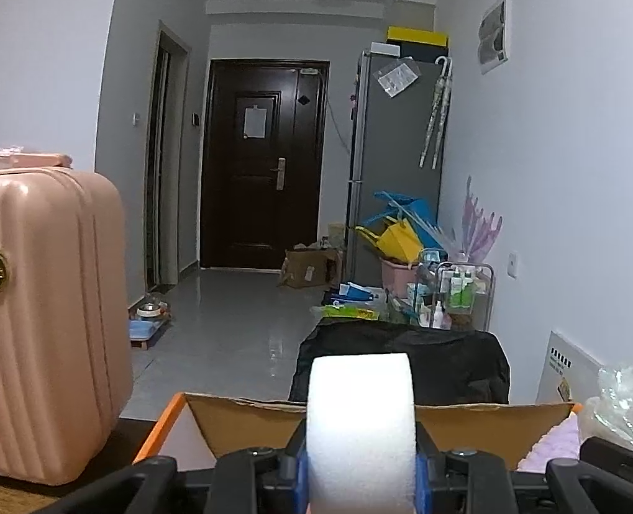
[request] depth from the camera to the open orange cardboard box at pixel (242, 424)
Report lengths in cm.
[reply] Approximately 34.0 centimeters.
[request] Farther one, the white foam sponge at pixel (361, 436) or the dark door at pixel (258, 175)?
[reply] The dark door.
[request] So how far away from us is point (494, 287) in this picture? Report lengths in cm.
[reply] Approximately 182.7 centimeters.
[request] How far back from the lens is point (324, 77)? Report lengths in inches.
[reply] Approximately 173.2 inches.
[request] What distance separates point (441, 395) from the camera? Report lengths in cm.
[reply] Approximately 101.5 centimeters.
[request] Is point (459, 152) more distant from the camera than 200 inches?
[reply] No.
